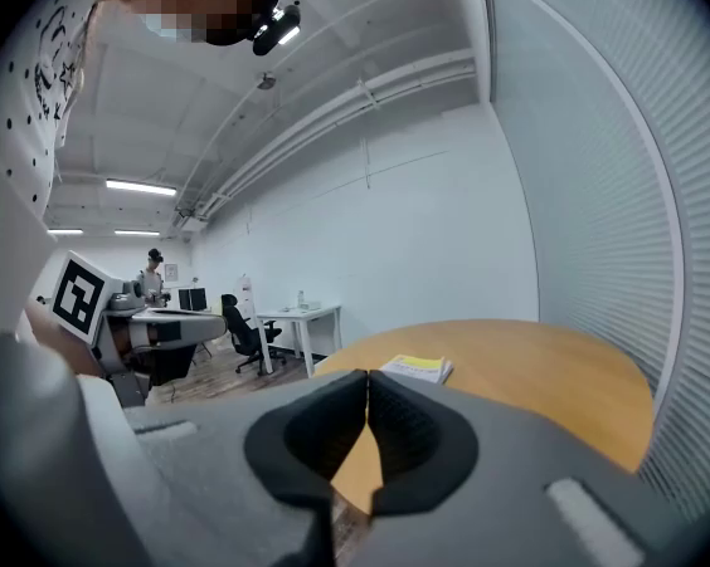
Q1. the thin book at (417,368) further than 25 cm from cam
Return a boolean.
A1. True

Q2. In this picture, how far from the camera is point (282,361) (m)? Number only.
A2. 2.648

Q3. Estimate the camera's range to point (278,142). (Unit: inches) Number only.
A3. 76.6

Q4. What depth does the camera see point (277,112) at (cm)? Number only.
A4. 198.6

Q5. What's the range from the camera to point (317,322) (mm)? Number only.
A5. 2464

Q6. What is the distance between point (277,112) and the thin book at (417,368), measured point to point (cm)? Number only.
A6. 326.0

